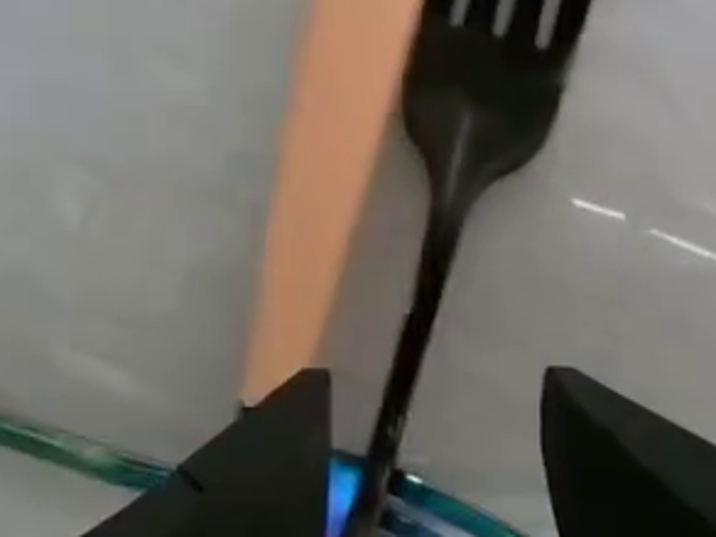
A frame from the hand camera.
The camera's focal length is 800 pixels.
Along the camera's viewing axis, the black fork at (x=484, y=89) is 13.1 cm out.
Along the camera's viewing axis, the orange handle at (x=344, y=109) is 12.9 cm out.
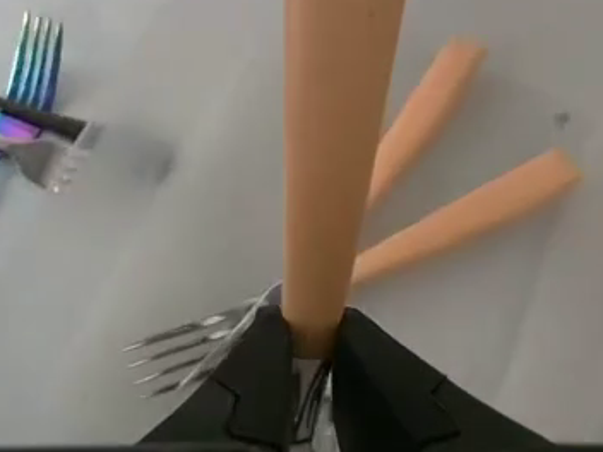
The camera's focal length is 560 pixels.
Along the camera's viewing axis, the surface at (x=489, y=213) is 23.9 cm out.
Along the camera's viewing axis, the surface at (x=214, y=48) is 27.8 cm out.
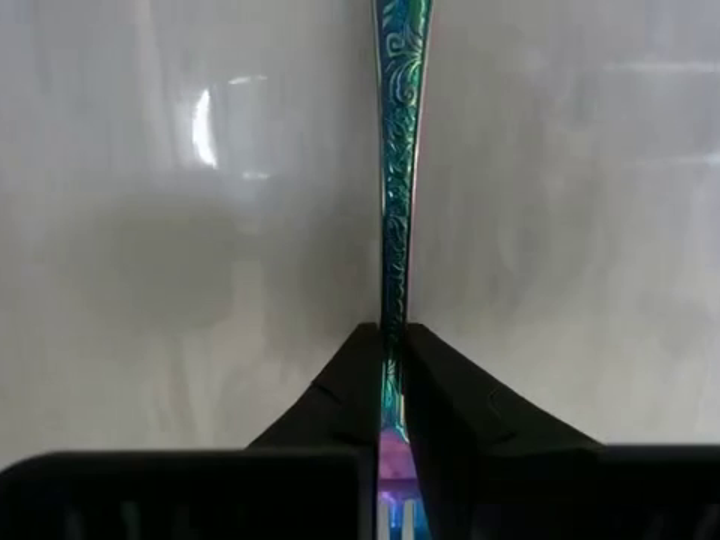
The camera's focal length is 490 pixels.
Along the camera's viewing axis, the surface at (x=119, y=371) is 11.7 cm out.
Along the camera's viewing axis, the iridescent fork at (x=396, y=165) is 10.1 cm out.
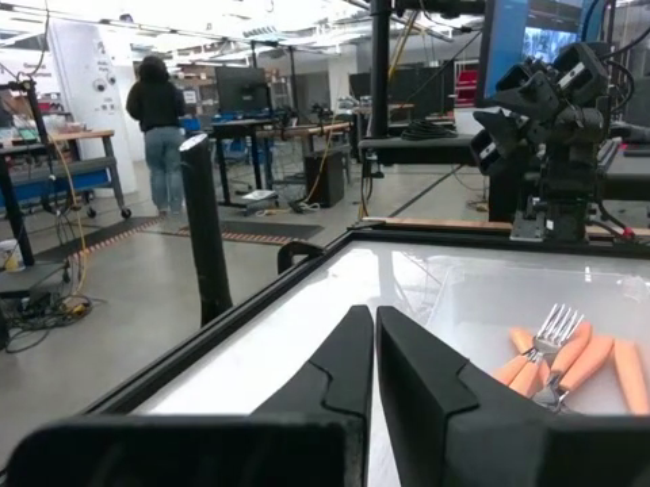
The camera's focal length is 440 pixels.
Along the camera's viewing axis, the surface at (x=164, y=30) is 543.9 cm out.
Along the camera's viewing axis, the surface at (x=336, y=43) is 541.0 cm out.
